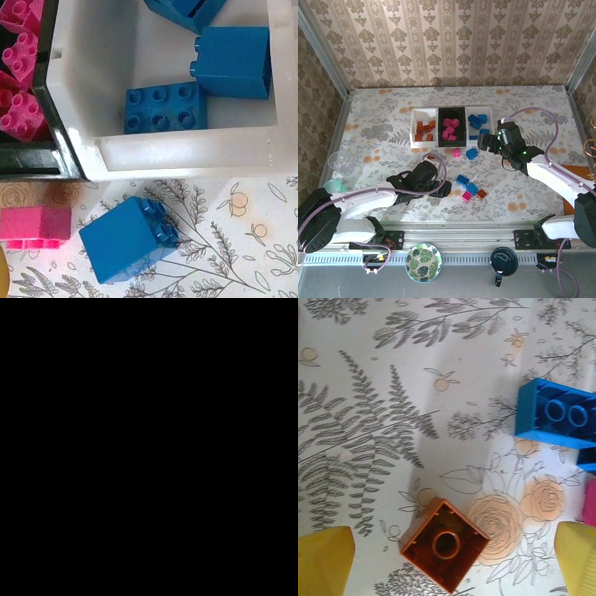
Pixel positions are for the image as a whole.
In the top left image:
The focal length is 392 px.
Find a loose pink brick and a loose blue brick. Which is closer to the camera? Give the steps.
Loose pink brick: at (34, 226), depth ≈ 22.8 cm
Loose blue brick: at (126, 237), depth ≈ 20.7 cm
Depths: 20.7 < 22.8
Closer: loose blue brick
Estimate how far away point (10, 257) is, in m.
0.264
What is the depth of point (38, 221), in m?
0.229
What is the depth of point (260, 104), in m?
0.236
